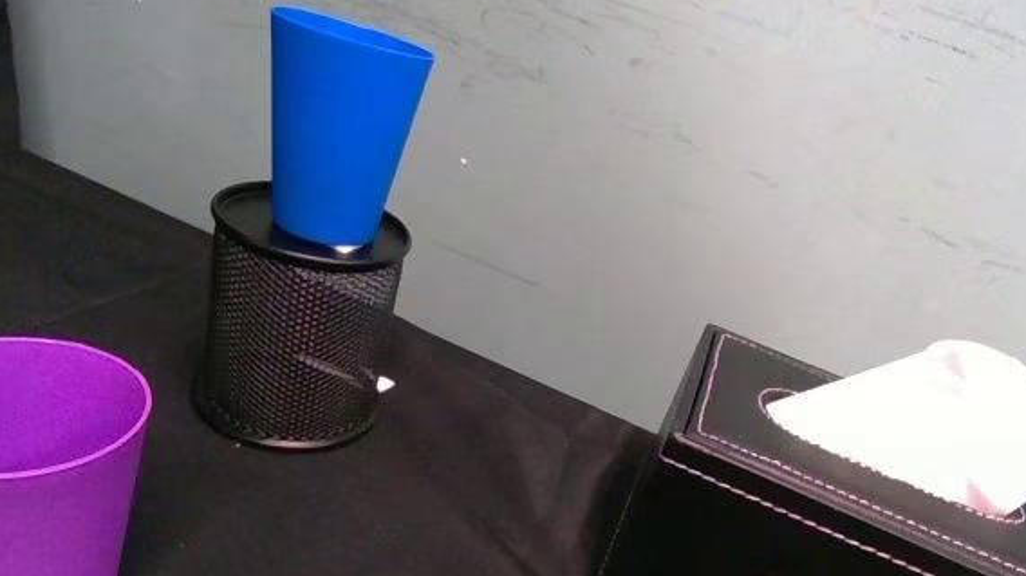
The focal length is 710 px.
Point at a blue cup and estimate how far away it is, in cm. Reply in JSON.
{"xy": [349, 82], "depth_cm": 25.6}
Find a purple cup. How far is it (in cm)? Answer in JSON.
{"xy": [60, 410], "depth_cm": 21.3}
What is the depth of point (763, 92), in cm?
57.2
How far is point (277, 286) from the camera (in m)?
0.280
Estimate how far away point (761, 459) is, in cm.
25.3
